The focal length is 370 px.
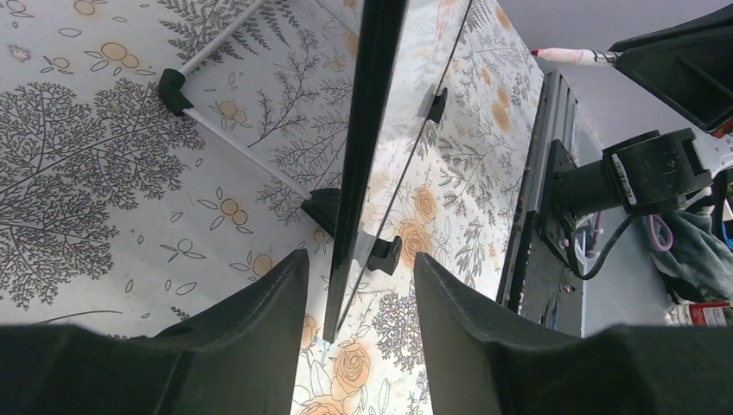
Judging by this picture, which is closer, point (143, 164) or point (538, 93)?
point (143, 164)

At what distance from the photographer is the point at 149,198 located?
17.7 centimetres

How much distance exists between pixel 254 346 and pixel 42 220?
0.134 metres

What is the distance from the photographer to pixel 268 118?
0.235m

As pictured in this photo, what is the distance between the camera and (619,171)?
1.376ft

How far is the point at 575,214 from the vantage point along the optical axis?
0.480m

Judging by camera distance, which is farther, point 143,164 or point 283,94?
point 283,94

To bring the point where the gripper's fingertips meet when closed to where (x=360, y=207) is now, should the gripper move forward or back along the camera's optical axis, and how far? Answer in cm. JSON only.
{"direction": "back", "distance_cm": 6.6}

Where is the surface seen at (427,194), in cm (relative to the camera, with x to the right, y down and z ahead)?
(5.1, -1.5, 32.0)

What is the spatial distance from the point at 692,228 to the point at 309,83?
2.493 ft

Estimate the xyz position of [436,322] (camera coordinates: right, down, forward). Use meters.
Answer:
(0.019, 0.030, 0.101)

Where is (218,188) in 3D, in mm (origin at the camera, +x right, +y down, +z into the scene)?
(-81, -13, 200)

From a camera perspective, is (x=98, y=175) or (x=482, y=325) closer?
(x=482, y=325)

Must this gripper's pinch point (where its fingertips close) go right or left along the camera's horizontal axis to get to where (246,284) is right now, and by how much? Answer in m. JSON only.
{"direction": "left", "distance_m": 0.062}

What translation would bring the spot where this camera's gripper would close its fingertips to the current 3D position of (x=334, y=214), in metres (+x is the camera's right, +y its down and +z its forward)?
(-0.018, -0.017, 0.068)

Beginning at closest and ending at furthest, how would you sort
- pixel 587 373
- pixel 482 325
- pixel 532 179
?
pixel 587 373
pixel 482 325
pixel 532 179

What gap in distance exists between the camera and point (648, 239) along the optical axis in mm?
713

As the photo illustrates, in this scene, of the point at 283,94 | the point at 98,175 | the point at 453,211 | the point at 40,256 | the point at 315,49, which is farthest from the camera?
the point at 453,211

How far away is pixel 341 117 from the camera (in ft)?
0.913

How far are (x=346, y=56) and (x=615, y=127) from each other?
2.122 ft

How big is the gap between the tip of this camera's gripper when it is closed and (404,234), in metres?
0.140

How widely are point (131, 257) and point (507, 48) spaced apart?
0.559m

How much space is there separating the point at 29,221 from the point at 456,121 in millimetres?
346

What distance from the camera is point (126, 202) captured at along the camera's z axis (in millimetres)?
170

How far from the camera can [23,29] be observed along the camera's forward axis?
0.536 ft

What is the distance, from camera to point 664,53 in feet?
0.778

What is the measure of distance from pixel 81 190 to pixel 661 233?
875 mm
